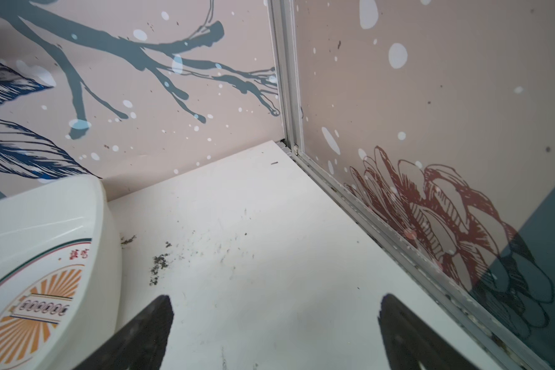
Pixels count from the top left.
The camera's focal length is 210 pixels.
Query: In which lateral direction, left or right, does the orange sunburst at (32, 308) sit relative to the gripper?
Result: The orange sunburst at (32, 308)? left.
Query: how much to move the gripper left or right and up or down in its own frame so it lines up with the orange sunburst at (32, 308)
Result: Move 311 mm to the left and 168 mm down.
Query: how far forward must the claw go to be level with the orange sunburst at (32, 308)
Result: Estimated 116 mm.
